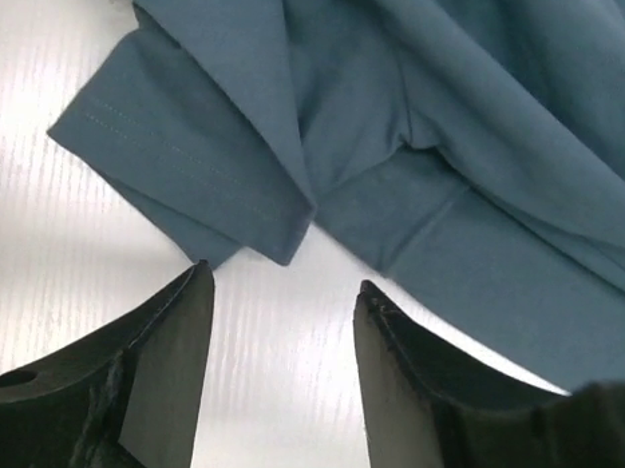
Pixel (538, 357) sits 0.259 meters from the camera.
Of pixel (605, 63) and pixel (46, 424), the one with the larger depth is pixel (605, 63).
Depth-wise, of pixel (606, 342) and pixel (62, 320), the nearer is pixel (62, 320).
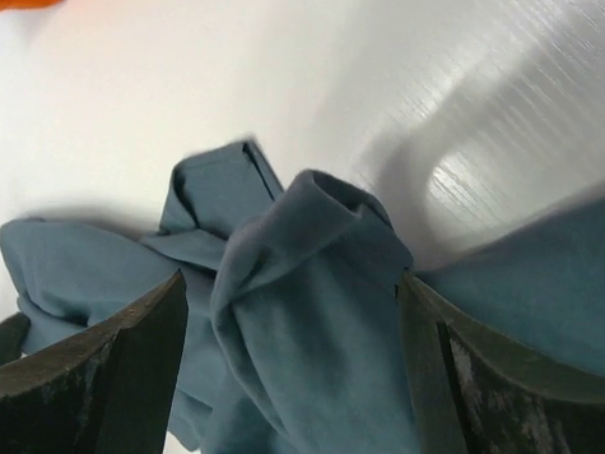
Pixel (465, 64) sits 0.173 meters from the camera.
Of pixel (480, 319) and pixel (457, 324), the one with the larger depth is pixel (480, 319).
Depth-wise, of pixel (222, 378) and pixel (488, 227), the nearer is pixel (488, 227).
